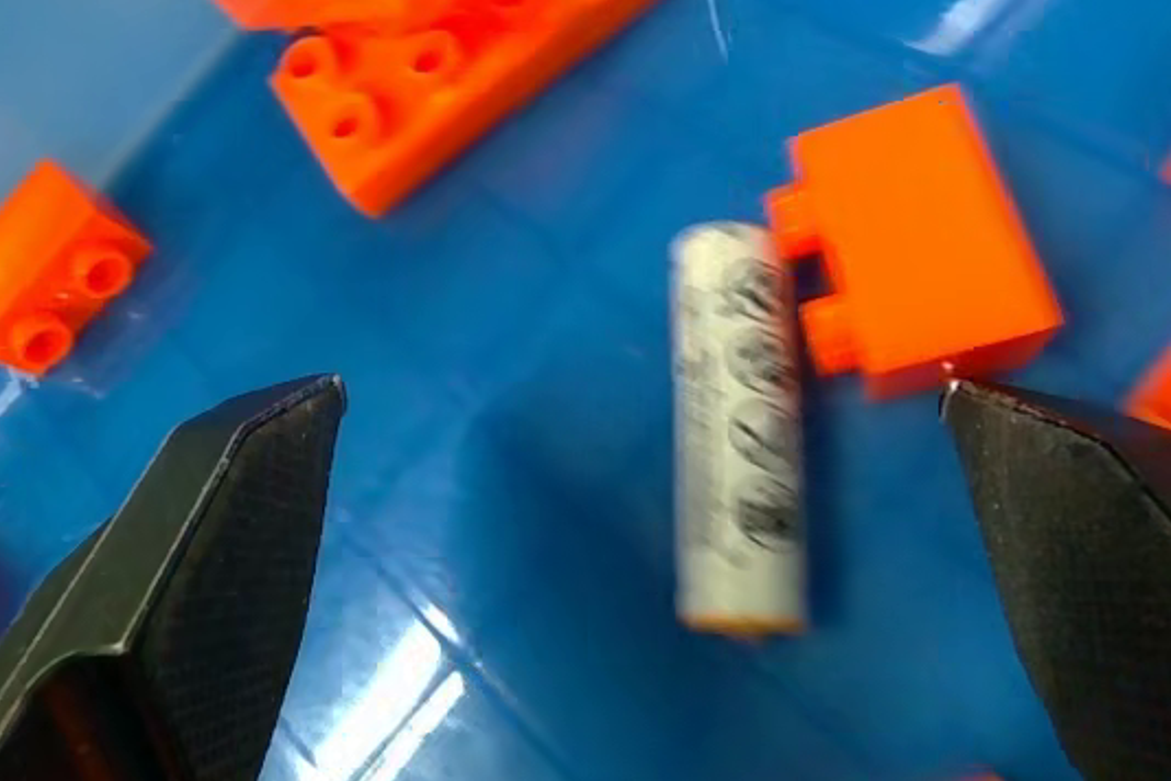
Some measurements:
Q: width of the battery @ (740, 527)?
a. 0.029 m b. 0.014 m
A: b
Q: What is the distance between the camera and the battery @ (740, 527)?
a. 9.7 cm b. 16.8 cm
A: a
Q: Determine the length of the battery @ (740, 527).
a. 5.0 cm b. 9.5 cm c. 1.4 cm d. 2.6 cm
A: a
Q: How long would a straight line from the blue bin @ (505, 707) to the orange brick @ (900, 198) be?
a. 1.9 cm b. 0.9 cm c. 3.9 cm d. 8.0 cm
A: d
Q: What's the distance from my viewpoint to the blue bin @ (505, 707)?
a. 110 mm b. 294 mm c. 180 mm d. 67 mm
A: a
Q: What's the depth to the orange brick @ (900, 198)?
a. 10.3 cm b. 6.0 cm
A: a
